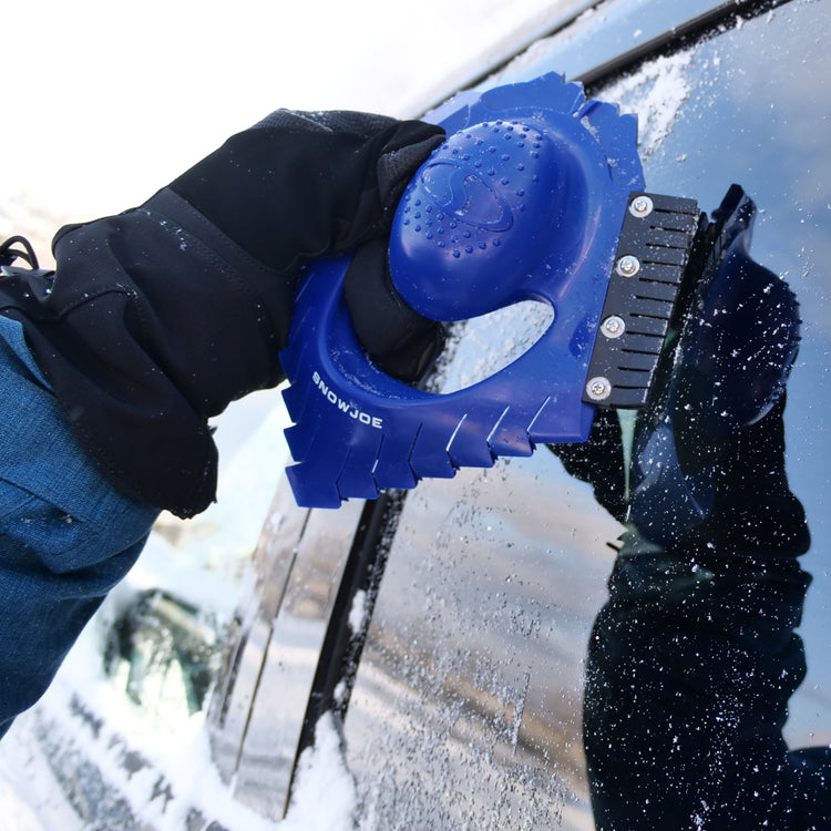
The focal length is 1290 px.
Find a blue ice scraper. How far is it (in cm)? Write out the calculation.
Position in the image: (488, 257)
Edges: (301, 503), (634, 118)
Span in pixels = √((634 − 301)² + (503 − 118)²) = 509 px
Real span ≈ 20.0 cm
Distance from the camera = focal length × real span / span in pixels = 1290 × 20.0 / 509 = 50.7 cm
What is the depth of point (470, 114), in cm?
55.3
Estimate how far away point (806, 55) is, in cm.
49.9
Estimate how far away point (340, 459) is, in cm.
55.1
